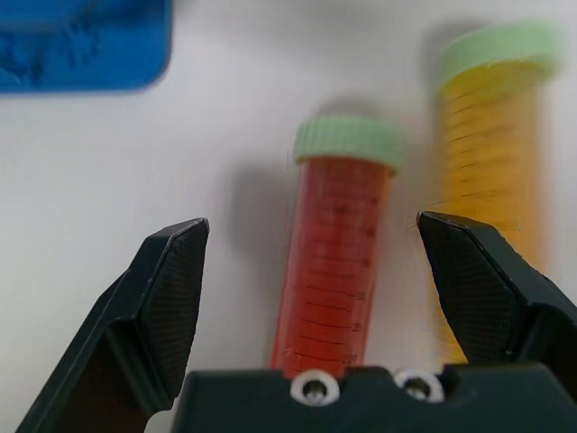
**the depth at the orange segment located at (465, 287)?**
I don't see an orange segment.

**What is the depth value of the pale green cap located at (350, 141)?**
Around 10.4 centimeters.

